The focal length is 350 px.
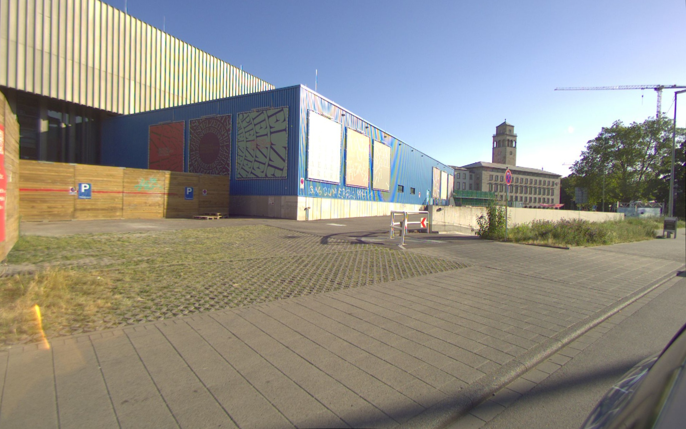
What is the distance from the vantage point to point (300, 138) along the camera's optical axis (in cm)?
2203

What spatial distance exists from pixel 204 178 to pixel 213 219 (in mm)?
3521

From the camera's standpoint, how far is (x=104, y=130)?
3231 cm

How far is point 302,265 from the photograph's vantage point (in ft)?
24.2

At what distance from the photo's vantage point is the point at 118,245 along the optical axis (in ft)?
29.9

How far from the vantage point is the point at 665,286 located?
735cm

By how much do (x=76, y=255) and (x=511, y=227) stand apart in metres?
17.5

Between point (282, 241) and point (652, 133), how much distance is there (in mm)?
94483

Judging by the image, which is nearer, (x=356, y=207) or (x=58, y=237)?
(x=58, y=237)

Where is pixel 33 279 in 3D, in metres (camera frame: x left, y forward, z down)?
(4.44, 5.17, 0.97)

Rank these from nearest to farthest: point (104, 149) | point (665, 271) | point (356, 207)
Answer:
point (665, 271), point (356, 207), point (104, 149)

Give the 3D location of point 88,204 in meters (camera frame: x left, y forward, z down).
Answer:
(11.69, 16.57, -0.26)

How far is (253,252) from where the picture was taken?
868 centimetres

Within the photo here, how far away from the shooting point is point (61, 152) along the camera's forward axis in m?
29.8

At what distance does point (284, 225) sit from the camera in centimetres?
1672

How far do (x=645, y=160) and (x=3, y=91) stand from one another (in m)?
98.1

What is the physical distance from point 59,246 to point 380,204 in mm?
27418

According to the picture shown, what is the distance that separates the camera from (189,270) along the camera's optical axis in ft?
20.9

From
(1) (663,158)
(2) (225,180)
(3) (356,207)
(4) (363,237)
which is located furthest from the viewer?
(1) (663,158)

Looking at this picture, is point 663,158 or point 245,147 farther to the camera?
point 663,158

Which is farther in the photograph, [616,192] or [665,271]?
[616,192]

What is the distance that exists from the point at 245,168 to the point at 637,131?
91.6 metres

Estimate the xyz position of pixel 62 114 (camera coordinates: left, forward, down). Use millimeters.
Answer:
(23169, 29770, -7769)
